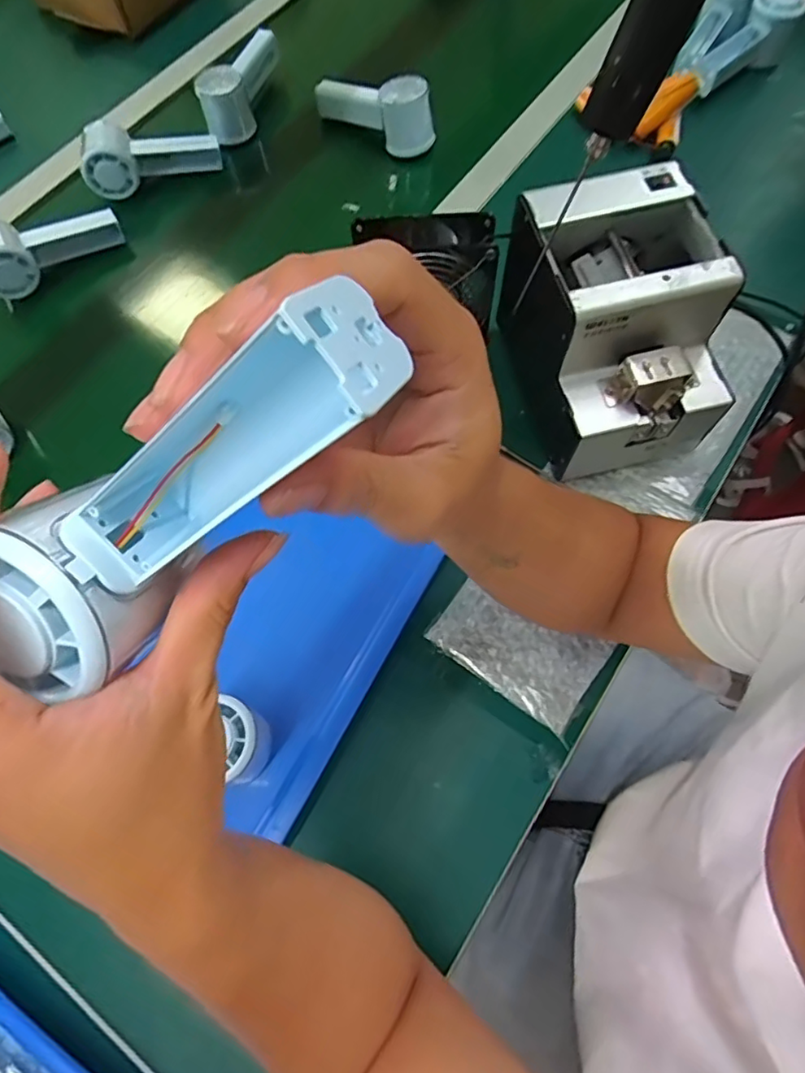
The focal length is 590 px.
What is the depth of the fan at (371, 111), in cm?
67.6
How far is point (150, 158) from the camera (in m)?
0.639
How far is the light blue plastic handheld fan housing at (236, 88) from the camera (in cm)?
70.8
